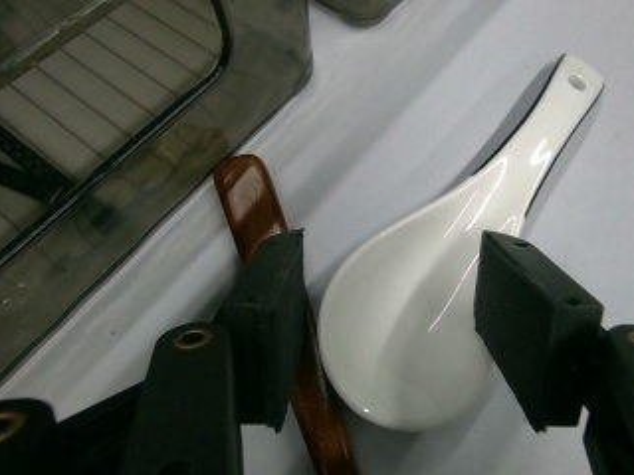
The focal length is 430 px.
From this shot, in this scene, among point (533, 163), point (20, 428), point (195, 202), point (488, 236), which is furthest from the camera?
point (195, 202)

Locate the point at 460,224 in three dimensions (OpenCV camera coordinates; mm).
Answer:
(35, -3, 103)

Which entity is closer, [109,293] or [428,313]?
[428,313]

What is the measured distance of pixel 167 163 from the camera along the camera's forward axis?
11.7cm

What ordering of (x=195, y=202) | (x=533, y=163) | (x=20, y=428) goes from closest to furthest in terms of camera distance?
(x=20, y=428) < (x=533, y=163) < (x=195, y=202)

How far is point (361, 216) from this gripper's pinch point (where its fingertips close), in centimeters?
2.2

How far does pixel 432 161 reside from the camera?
0.13 metres

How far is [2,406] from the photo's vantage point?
5.6cm

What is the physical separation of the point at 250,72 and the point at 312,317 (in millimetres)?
69

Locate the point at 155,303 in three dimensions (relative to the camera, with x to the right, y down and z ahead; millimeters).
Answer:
(-45, 19, 125)

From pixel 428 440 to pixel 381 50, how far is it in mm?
126

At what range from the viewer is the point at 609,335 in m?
0.06

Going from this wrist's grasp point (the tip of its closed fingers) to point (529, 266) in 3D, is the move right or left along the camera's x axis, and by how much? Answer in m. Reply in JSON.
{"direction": "right", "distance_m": 0.019}

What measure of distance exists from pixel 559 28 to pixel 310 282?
130 mm

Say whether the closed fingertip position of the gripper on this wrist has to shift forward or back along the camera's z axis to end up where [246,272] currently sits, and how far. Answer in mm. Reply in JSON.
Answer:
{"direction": "back", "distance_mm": 30}

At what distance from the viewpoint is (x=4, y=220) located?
0.14 m

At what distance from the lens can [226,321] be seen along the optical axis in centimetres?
7.1

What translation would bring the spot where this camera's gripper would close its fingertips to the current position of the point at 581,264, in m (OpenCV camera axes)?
(0.056, 0.000, 0.005)

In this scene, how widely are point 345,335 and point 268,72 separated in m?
0.08

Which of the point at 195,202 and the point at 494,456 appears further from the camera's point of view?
the point at 195,202

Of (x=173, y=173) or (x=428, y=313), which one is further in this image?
(x=173, y=173)

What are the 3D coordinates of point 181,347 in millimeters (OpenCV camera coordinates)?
(-20, 16, 65)

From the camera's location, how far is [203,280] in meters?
0.13

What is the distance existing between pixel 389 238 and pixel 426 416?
0.135 ft

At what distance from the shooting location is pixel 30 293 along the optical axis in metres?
0.11

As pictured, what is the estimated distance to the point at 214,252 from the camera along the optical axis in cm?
12.9
